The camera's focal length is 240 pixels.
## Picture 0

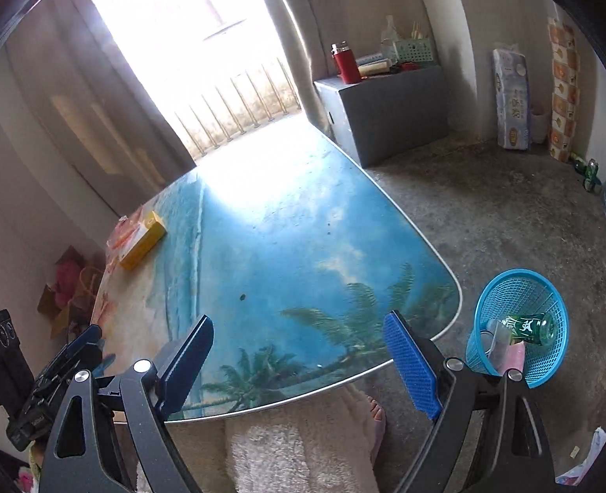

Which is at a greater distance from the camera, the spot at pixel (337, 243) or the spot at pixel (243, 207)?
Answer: the spot at pixel (243, 207)
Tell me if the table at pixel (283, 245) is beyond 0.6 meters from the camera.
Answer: no
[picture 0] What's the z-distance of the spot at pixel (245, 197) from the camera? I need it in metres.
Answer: 0.376 meters
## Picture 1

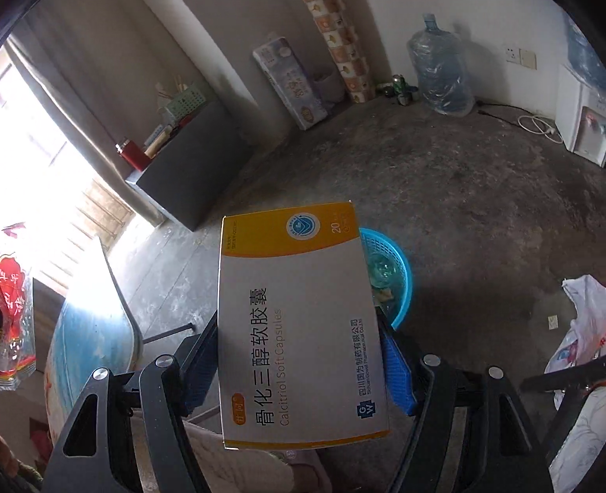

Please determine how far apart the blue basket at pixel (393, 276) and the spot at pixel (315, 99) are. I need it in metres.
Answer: 1.056 meters
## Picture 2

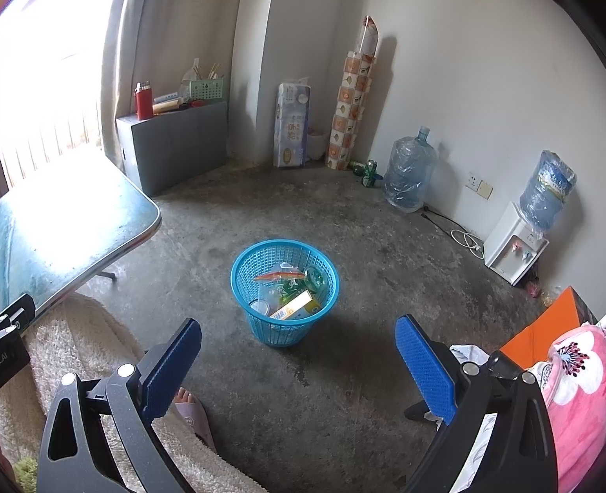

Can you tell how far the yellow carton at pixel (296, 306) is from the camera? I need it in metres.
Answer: 0.512 meters
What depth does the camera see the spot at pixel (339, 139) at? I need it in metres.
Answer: 1.411 meters
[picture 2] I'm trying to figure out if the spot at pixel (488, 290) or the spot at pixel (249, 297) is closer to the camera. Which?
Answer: the spot at pixel (249, 297)
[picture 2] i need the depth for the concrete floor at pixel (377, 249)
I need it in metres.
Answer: 1.009 meters
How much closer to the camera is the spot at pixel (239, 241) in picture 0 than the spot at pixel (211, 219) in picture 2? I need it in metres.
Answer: 0.688 meters
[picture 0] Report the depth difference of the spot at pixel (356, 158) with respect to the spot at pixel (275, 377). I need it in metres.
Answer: 0.929 meters
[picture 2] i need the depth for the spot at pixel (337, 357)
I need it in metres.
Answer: 0.635 meters
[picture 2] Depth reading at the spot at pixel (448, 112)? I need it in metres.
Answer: 1.066 meters
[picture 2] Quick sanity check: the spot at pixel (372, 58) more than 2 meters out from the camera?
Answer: no
